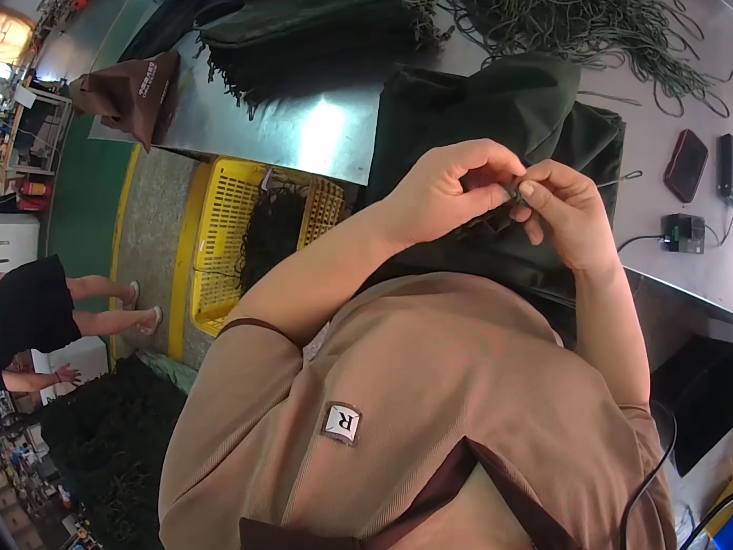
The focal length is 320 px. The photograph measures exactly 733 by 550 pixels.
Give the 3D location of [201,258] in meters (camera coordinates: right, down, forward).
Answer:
(-0.576, -0.053, 1.017)

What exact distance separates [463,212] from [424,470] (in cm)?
20.7

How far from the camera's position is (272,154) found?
567 mm

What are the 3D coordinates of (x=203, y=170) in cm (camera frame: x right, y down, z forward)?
(-78.1, -47.2, 132.7)

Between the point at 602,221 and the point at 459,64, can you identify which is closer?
the point at 602,221

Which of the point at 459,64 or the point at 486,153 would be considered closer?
the point at 486,153

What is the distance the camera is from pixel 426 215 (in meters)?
0.273

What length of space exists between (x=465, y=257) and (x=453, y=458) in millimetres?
366

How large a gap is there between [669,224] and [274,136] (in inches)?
30.10

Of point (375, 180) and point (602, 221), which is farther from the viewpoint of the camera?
point (375, 180)

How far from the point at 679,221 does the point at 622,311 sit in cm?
32.8

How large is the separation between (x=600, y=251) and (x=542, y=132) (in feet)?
0.540

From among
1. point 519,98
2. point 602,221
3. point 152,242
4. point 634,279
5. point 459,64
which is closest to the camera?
point 602,221

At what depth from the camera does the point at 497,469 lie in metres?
0.162

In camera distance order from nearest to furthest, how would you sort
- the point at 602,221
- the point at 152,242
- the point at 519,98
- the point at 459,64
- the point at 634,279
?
the point at 602,221, the point at 519,98, the point at 459,64, the point at 634,279, the point at 152,242

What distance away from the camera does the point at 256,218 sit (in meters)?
1.191

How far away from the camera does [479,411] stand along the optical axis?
0.681 ft

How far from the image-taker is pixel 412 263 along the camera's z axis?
521 mm

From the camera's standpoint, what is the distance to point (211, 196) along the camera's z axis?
3.229 feet

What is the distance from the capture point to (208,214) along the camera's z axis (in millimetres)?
998

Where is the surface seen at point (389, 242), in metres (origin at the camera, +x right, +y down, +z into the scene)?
(0.020, -0.029, 0.291)

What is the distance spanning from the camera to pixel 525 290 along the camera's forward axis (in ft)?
1.549

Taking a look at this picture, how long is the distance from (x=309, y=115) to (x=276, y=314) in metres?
0.409
